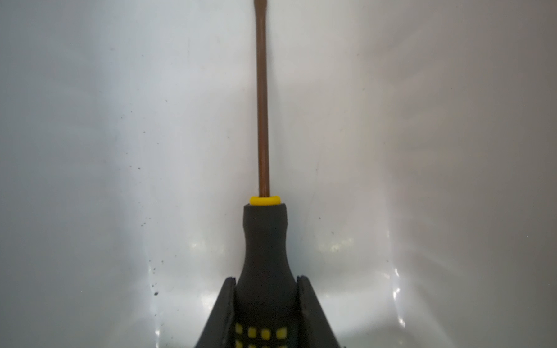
In this picture, how far from the camera is pixel <355, 51>?
Estimated at 10.2 centimeters.
Measure how far pixel <396, 262> and pixel <286, 105> are from each other.
Around 9.6 centimeters, point to point.
quick q: pixel <396, 262> under 4.7 centimeters from the cam? Return a boolean.
False
From the viewpoint of this shot, is pixel <332, 27> under 4.2 centimeters away? Return a boolean.
False
